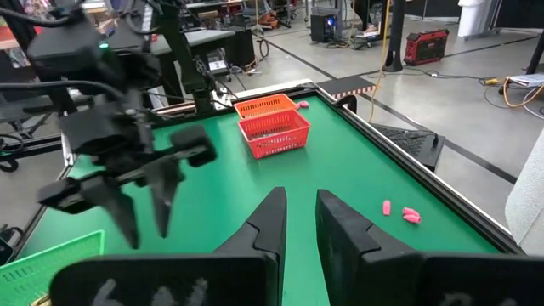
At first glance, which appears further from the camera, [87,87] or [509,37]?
[509,37]

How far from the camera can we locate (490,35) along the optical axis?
165.30 inches

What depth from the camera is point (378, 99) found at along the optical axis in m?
2.739

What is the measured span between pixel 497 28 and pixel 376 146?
4.877 m

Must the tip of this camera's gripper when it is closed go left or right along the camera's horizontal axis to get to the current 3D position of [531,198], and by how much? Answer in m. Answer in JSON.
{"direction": "right", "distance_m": 0.277}

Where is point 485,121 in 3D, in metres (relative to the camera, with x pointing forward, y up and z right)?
(2.216, 0.267, 1.709)

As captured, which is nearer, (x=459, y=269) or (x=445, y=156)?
(x=459, y=269)

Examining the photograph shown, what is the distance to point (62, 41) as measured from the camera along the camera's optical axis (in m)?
0.273

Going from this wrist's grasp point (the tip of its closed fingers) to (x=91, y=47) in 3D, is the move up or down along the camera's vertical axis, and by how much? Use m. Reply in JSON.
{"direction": "up", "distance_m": 0.124}

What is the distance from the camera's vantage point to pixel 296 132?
0.623 metres

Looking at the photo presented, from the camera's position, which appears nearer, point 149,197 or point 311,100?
point 149,197

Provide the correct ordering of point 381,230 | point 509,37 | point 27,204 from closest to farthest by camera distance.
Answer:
point 381,230 < point 27,204 < point 509,37

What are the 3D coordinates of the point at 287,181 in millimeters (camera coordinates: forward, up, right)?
(558, -55, 26)

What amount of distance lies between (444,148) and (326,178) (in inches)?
70.99

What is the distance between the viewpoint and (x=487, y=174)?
170.0 cm

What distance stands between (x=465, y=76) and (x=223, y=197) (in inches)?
135.08

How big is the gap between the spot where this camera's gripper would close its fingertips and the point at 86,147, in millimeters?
259

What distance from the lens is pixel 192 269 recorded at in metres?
0.036

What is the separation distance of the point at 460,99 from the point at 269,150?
265.2 cm

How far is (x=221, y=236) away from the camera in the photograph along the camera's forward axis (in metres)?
0.456

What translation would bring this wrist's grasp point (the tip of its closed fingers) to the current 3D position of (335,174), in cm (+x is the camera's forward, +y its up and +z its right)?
(44.8, -2.3, 11.1)

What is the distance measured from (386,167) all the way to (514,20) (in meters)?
4.829

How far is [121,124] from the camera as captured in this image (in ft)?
0.938

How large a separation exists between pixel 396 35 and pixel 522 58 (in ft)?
5.187

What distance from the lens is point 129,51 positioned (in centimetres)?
34.1

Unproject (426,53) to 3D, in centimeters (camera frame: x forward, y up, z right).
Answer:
(343.7, 126.6, 189.9)

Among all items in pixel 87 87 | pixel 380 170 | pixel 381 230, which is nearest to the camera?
pixel 381 230
